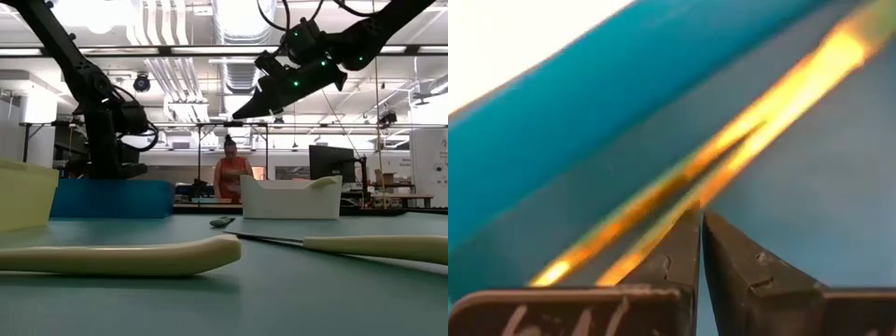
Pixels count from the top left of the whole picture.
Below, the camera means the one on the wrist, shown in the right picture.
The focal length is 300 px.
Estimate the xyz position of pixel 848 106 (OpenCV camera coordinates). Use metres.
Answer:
(0.068, -0.023, 0.115)

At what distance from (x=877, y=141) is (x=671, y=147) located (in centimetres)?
7.9

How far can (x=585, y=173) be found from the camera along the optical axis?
0.400ft

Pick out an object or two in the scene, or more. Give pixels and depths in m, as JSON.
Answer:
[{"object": "golden-brown utensil", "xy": [748, 141], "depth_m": 0.114}]

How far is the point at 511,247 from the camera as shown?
4.83 inches

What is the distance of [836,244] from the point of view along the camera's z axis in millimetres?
116

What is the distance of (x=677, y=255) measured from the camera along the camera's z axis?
0.232 ft

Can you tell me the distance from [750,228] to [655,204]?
0.126 feet

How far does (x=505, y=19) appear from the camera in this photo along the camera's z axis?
12.6 centimetres

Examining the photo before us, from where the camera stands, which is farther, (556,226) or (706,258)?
(556,226)

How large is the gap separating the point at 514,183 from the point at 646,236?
0.055m

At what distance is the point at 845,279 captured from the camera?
0.116 meters

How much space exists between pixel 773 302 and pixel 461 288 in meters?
0.129

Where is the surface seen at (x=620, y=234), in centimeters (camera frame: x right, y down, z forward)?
(-2.1, 2.7, 12.0)

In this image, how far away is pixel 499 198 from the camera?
118 mm

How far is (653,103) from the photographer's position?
11.5cm
